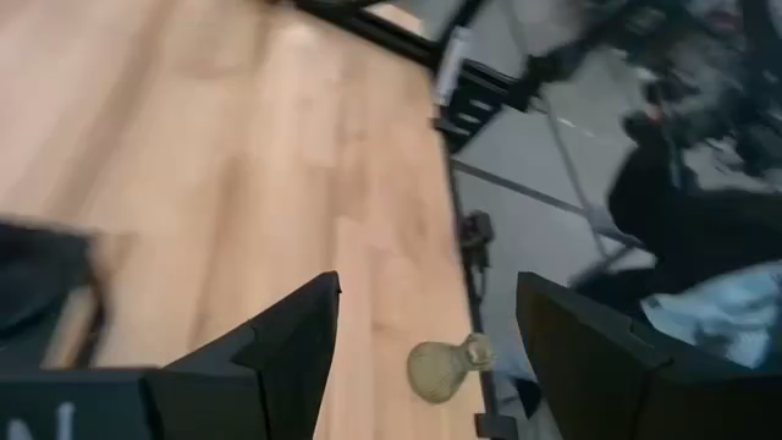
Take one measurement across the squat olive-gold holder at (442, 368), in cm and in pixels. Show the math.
True span ≈ 5.8 cm
Opposite edges: (446, 342), (455, 393)
Span in pixels = √((455 - 446)² + (393 - 342)²) = 52 px
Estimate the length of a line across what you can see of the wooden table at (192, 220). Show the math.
True span ≈ 48.2 cm
Opposite edges: (49, 220), (452, 220)
Span in pixels = 452 - 49 = 403 px
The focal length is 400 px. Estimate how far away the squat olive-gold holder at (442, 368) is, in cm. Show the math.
Depth = focal length × true span / span in pixels = 400 × 5.8 / 52 = 44.6 cm
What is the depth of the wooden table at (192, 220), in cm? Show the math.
Depth = focal length × true span / span in pixels = 400 × 48.2 / 403 = 47.8 cm
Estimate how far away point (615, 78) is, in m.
3.941
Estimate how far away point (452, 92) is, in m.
0.871
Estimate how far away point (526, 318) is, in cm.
9.8
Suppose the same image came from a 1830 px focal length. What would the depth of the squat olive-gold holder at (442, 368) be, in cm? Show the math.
Depth = focal length × true span / span in pixels = 1830 × 5.8 / 52 = 204.1 cm
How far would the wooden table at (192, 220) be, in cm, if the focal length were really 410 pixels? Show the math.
Depth = focal length × true span / span in pixels = 410 × 48.2 / 403 = 49.0 cm
